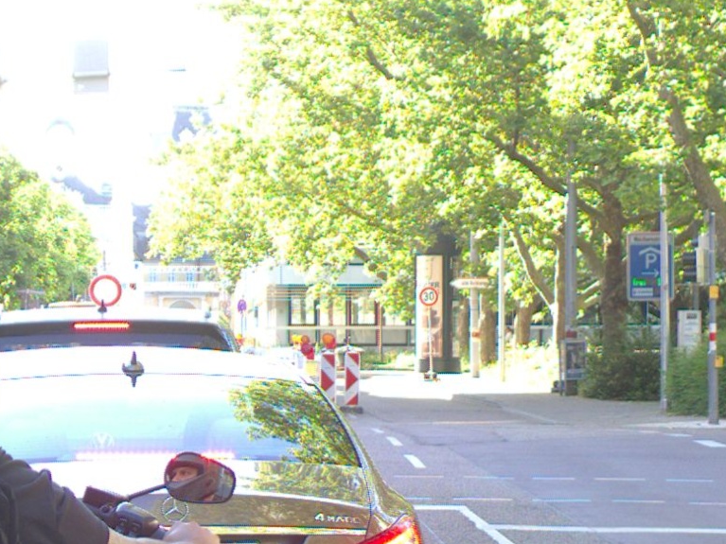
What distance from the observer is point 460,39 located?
2802 inches

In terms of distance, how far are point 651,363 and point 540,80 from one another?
671 centimetres

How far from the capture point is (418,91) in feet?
248

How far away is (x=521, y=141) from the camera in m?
76.0

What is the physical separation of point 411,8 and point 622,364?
33.4ft

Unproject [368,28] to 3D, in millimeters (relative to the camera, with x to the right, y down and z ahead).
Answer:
(123, -5730, 77139)

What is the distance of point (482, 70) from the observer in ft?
232

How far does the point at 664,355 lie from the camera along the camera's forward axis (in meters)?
71.7

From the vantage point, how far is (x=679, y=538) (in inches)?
939

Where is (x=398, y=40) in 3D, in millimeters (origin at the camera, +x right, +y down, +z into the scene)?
(816, -5362, 75756)

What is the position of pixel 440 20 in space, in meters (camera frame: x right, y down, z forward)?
(1.68, -5.45, 70.98)

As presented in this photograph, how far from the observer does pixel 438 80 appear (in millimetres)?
72385

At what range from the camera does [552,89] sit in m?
70.4

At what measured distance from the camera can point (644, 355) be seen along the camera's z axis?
235 ft
